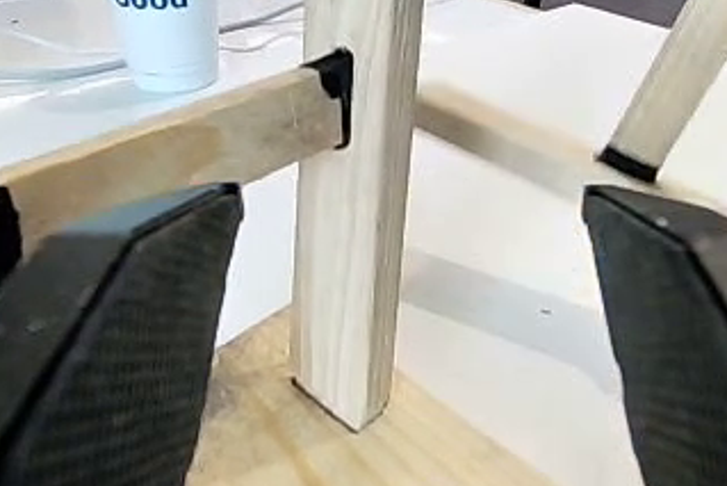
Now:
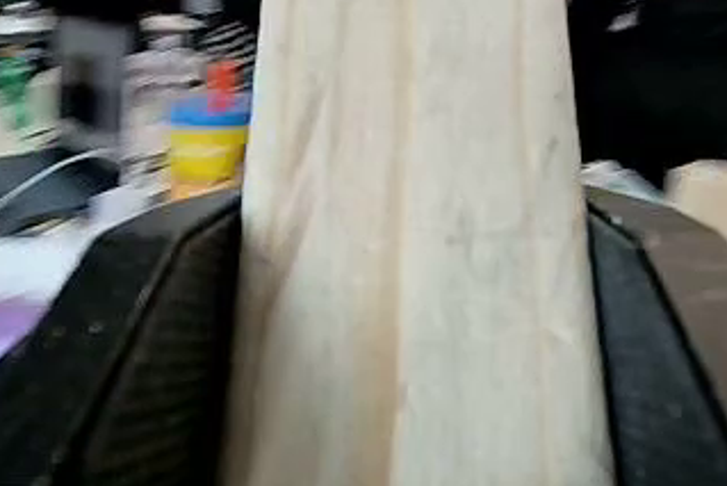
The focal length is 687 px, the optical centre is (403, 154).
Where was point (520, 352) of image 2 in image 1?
moved
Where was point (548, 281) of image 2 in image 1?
moved
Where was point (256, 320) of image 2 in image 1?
moved
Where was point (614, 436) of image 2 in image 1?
on the gripper
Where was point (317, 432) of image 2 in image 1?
moved
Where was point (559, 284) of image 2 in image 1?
moved
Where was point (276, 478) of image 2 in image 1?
moved
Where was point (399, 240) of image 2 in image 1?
moved
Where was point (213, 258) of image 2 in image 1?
on the gripper
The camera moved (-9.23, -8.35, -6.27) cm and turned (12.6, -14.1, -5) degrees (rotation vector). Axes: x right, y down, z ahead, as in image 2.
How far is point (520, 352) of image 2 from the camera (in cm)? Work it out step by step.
In image 1: it moved, so can't triangulate
Depth ≈ 7.2 cm
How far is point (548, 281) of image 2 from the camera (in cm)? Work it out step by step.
In image 1: it moved, so can't triangulate
Depth ≈ 7.5 cm
